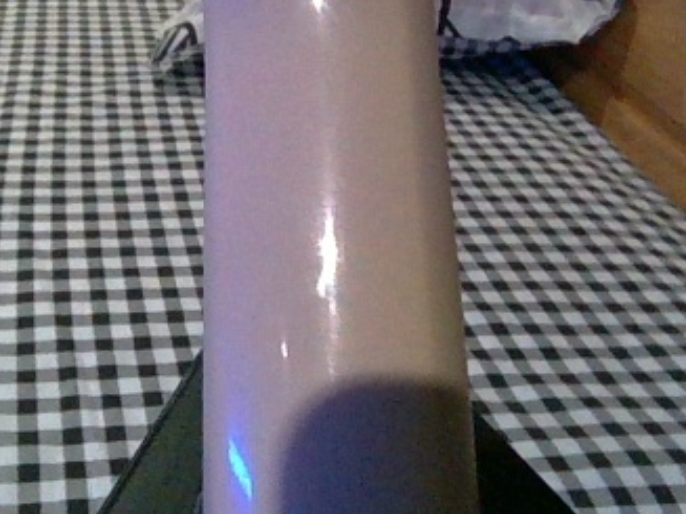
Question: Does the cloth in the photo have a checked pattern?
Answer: Yes, the cloth has a checked pattern.

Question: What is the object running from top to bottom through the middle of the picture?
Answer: It is a smooth, shiny, pale cylinder-shaped object.

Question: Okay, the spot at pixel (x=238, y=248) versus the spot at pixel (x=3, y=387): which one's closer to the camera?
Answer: spot at pixel (x=238, y=248)

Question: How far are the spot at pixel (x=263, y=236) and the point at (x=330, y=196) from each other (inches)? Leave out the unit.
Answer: 0.3

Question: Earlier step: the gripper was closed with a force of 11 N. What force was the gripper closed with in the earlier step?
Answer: The gripper was closed with a force of 11 N.

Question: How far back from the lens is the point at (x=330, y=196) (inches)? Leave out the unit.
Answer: 2.9

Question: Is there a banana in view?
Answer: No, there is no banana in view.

